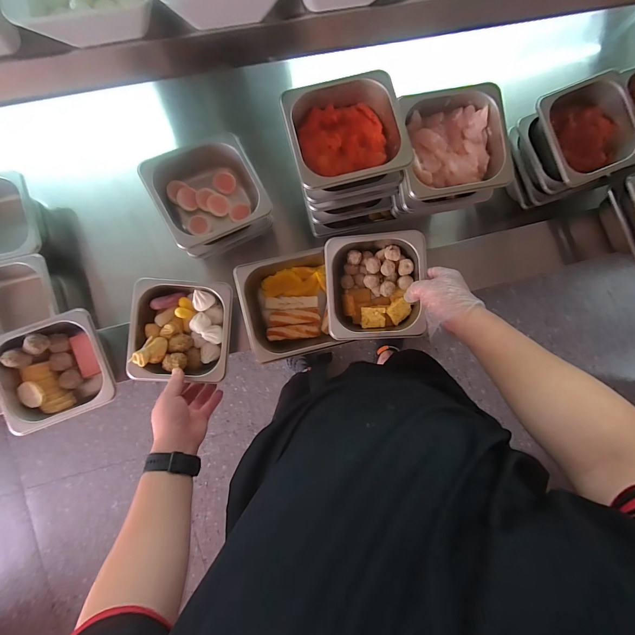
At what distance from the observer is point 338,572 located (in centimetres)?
20.0

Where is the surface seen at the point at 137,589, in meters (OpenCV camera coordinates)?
(-0.197, 0.298, 0.347)

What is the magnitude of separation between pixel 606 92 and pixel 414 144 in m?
0.433

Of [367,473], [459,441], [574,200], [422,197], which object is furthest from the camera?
[574,200]

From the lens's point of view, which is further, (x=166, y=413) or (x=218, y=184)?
(x=218, y=184)

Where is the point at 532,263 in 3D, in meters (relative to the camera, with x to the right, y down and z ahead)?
(0.983, -0.249, 1.447)

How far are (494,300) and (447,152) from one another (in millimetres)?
1180

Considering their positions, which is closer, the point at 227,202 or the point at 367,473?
the point at 367,473

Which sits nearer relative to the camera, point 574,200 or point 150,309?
point 150,309

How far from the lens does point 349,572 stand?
19.9 centimetres

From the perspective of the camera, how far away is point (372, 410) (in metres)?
0.349

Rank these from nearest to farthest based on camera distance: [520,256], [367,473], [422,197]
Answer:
1. [367,473]
2. [422,197]
3. [520,256]

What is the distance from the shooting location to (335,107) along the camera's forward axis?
520mm

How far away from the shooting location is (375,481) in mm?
259

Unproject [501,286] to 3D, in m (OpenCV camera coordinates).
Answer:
(0.867, -0.144, 1.486)

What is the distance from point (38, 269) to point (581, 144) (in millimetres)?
1048

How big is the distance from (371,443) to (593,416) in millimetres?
221

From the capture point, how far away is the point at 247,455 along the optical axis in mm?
428

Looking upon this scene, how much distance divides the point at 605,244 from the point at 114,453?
1727mm

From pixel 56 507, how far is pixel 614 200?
2.043m

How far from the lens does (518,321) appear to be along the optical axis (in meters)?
1.535

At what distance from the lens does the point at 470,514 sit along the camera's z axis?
211mm

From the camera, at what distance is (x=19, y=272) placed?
0.653m
